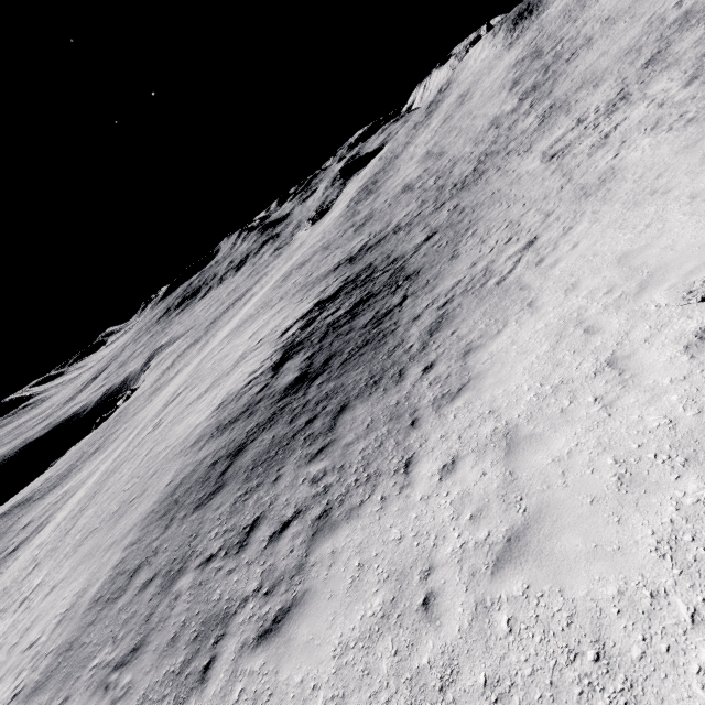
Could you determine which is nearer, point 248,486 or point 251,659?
point 251,659

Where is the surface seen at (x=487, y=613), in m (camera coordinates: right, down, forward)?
(1.56, 3.02, 4.09)

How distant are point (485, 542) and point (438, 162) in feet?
158

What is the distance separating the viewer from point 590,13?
43188mm

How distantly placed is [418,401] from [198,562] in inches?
258

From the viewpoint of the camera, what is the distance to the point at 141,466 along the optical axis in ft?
60.2

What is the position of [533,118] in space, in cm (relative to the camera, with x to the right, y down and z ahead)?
(1589, -2052, 3091)

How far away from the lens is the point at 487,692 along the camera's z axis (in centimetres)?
349

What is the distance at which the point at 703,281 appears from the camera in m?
5.77

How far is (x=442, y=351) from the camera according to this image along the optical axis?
1057 centimetres

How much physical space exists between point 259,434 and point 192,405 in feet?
36.9

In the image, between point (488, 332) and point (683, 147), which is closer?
point (488, 332)

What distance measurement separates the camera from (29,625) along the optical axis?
11930mm

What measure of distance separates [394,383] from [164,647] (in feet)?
25.6

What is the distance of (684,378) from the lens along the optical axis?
15.7ft

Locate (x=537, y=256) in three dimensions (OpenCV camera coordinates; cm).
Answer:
(631, -330, 1206)

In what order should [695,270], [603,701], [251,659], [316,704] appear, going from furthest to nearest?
[695,270] > [251,659] > [316,704] > [603,701]

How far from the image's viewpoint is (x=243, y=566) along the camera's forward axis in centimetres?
745

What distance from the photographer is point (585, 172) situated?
15312 millimetres

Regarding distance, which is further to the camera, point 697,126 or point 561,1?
point 561,1

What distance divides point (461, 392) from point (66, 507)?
127ft

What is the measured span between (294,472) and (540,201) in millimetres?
15929

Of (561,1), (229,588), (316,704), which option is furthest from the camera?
(561,1)
